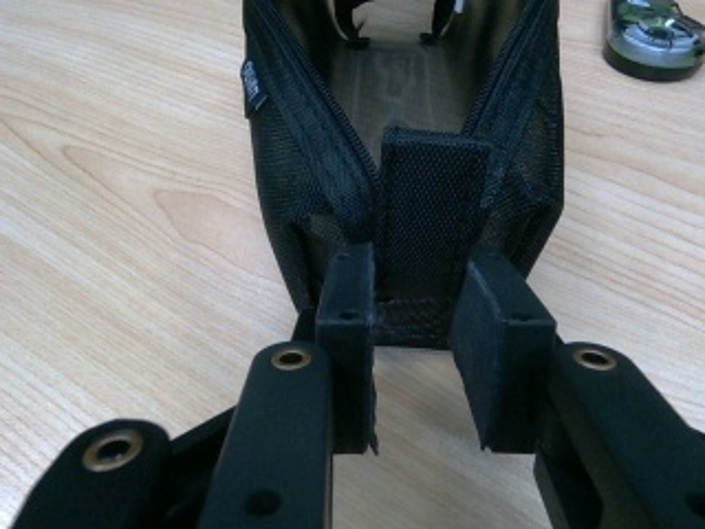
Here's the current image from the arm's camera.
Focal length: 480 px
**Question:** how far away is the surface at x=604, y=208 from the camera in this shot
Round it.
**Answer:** Estimated at 18 cm.

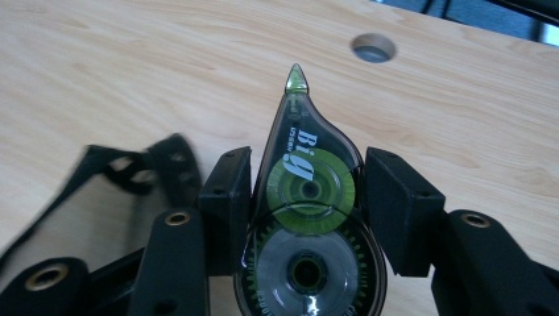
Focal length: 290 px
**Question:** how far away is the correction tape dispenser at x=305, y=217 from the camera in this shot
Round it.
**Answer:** Estimated at 8 cm.

